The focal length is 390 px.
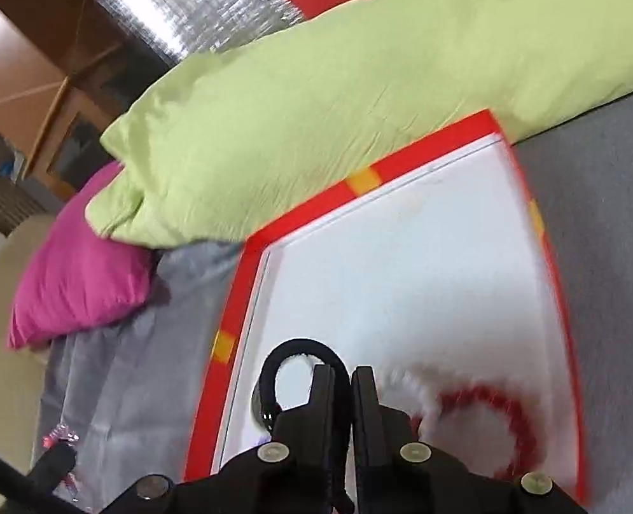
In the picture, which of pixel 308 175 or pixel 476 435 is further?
pixel 308 175

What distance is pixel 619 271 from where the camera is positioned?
155 mm

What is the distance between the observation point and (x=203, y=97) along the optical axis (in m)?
0.394

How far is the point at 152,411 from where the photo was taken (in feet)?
1.297

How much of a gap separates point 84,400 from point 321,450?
665 millimetres

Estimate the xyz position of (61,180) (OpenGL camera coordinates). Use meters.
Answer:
(-0.776, 0.237, -0.990)

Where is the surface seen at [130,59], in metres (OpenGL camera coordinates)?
(-0.514, 0.542, -0.883)

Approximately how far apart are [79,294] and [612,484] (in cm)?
69.4

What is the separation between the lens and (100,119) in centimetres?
81.5

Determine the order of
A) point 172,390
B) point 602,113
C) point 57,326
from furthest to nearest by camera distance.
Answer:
1. point 57,326
2. point 172,390
3. point 602,113

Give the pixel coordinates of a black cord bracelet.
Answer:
(296, 366)

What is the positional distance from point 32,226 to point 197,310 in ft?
2.875

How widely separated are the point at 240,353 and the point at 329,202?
15.8 cm

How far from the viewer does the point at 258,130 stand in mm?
346

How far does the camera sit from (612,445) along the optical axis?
11.3cm

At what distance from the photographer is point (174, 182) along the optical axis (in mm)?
406

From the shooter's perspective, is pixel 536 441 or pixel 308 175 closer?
pixel 536 441

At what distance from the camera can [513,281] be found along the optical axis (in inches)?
7.65
